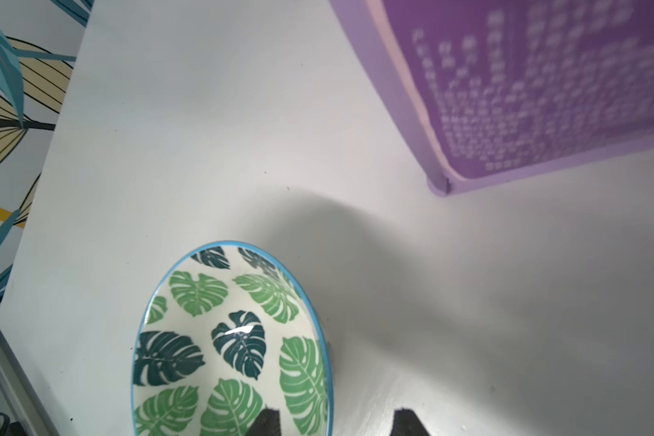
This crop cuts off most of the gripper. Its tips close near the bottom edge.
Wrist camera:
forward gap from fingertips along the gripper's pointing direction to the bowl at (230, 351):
0.08 m
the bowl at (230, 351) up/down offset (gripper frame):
0.05 m down
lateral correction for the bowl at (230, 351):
left
